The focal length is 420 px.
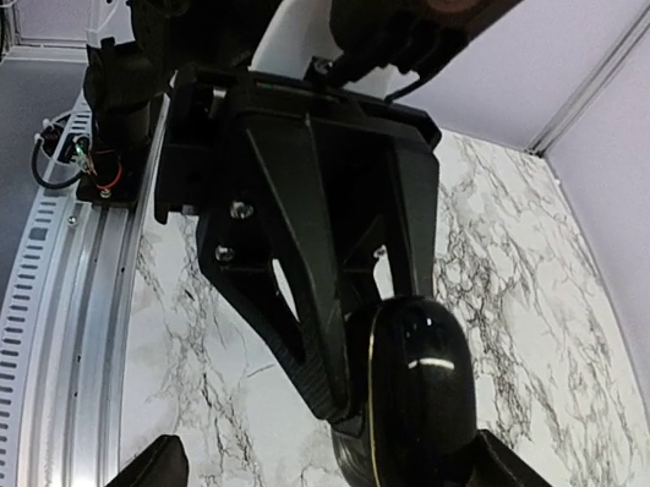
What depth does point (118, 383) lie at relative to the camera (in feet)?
1.03

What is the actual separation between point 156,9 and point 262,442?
329 millimetres

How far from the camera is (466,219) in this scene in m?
0.58

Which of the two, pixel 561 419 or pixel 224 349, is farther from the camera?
pixel 561 419

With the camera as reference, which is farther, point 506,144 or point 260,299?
point 506,144

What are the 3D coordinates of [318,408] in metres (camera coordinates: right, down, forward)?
(-0.002, 0.042, 0.101)

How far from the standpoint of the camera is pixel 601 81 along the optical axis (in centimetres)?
66.1

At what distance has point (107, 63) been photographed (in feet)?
1.05

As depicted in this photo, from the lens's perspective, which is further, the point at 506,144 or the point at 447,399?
the point at 506,144

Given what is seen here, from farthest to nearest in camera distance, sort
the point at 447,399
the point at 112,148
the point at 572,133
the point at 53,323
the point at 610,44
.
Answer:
1. the point at 572,133
2. the point at 610,44
3. the point at 112,148
4. the point at 53,323
5. the point at 447,399

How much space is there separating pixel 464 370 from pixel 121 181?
1.366ft

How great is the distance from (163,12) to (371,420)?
219 millimetres

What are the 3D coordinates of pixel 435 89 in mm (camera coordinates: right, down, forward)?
(197, -274, 704)

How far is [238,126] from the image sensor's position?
4.29 inches

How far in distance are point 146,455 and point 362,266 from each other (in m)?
0.09

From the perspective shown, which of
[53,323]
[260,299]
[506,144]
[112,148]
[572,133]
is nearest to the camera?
[260,299]

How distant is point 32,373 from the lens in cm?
28.8

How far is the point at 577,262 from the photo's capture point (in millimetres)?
621

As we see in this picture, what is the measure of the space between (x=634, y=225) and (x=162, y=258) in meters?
0.73

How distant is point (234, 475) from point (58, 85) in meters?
0.53

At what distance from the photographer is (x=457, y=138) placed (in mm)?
691

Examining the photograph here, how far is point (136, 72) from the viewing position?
13.49 inches

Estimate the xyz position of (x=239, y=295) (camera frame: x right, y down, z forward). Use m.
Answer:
(-0.027, 0.016, 0.131)
